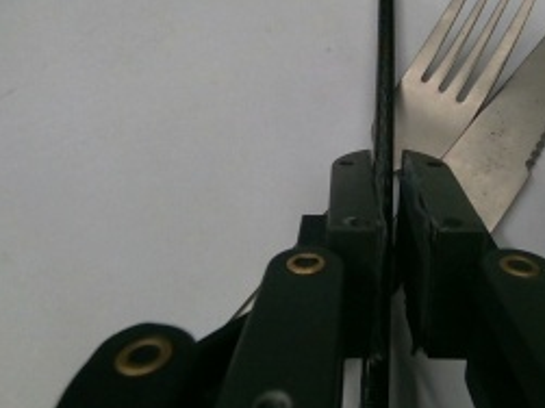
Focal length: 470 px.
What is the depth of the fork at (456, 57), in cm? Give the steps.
Real span ≈ 2.3 cm
Edges: (425, 39), (496, 81)
Span in pixels = √((496 - 425)² + (81 - 39)²) = 82 px
Distance from the camera = focal length × real span / span in pixels = 470 × 2.3 / 82 = 13.2 cm
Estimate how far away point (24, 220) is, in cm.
13.3
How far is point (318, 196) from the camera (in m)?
0.125
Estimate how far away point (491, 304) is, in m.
0.062
